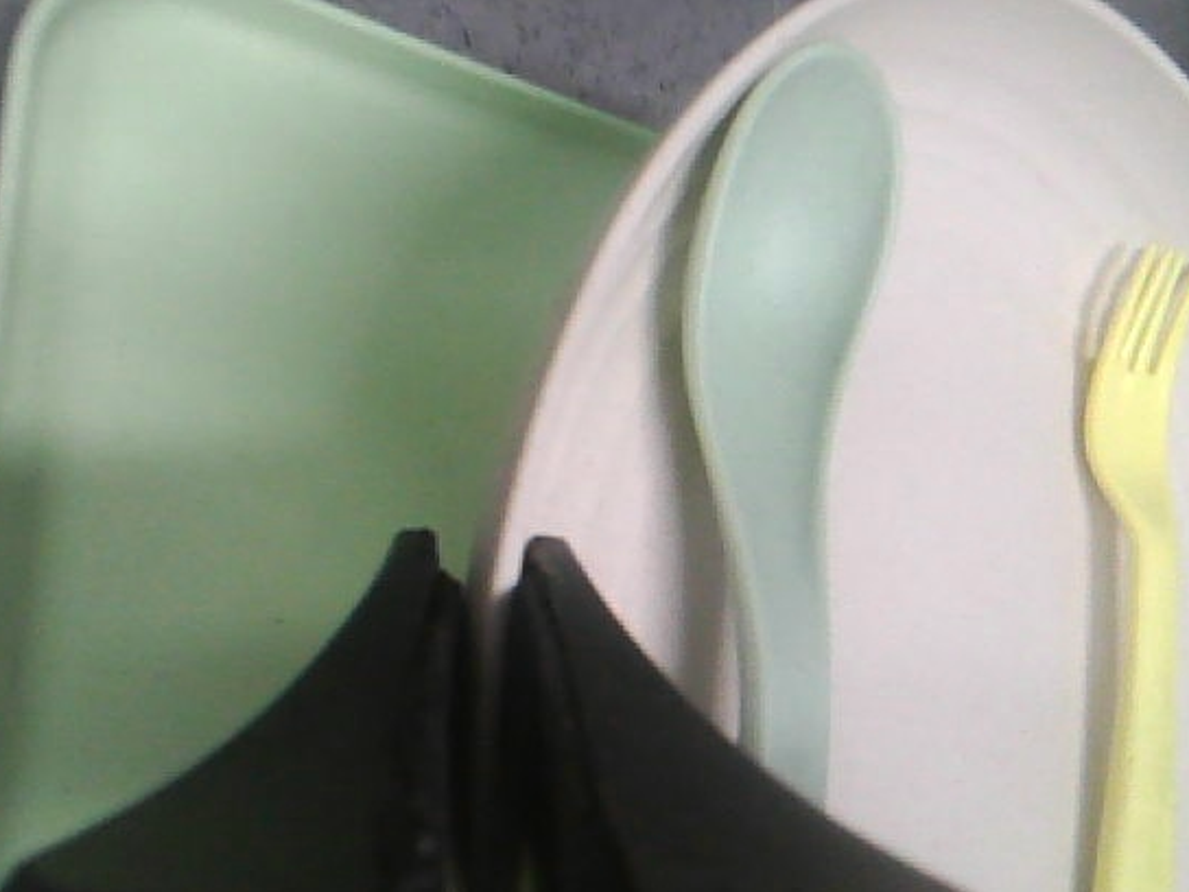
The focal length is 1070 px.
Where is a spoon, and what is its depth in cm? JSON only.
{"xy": [796, 202], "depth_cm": 17.6}
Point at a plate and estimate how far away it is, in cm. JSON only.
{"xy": [1045, 119], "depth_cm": 20.6}
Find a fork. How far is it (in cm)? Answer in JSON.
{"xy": [1137, 361], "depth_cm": 22.9}
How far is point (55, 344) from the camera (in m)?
0.186
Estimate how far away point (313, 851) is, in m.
0.061
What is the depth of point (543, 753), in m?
0.093
